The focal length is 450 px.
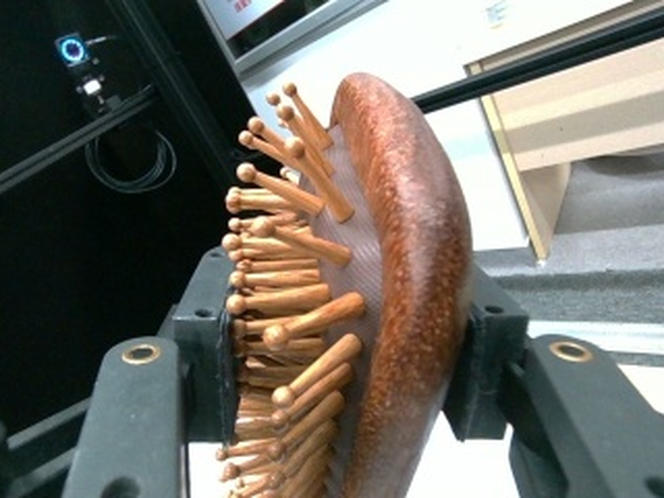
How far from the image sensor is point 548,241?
151.8 centimetres

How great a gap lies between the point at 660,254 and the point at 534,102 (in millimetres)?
542

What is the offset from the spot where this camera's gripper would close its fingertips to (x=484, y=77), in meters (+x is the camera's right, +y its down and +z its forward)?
(0.299, -0.343, 0.800)

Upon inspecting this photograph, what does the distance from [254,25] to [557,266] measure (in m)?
1.194

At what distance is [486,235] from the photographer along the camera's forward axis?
4.930ft

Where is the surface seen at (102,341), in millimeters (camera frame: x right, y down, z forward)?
(-664, 268, 1248)

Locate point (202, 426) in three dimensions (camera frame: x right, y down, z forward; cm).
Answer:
(-2.3, 3.2, 7.9)

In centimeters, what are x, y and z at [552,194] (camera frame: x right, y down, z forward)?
(73.9, -18.5, 158.6)

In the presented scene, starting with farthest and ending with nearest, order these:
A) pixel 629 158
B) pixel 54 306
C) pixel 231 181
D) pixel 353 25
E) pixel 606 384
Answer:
pixel 629 158, pixel 231 181, pixel 353 25, pixel 54 306, pixel 606 384

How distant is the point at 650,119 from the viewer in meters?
1.136

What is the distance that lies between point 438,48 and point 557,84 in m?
0.303

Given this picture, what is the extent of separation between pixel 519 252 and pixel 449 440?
1205 mm

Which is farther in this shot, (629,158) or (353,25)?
(629,158)

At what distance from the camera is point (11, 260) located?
106.7 centimetres

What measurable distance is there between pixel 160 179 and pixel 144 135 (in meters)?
0.144

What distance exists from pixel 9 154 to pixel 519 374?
132.4 cm

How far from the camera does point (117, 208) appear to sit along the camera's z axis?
1307mm

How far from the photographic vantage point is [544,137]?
1.265 metres

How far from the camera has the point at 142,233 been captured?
4.474 ft

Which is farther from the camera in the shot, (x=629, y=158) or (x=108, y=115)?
(x=629, y=158)

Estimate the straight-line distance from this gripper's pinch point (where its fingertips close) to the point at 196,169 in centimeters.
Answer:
145.9

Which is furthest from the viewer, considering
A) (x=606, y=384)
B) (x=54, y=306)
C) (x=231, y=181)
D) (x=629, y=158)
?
(x=629, y=158)

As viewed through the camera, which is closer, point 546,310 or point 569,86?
point 569,86

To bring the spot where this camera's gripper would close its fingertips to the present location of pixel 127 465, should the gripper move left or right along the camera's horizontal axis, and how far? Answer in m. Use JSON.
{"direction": "left", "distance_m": 0.022}

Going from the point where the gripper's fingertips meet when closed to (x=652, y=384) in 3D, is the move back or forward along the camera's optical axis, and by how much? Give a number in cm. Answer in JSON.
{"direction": "forward", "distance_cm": 27.0}

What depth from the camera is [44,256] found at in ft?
3.726

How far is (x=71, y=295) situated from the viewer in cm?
118.6
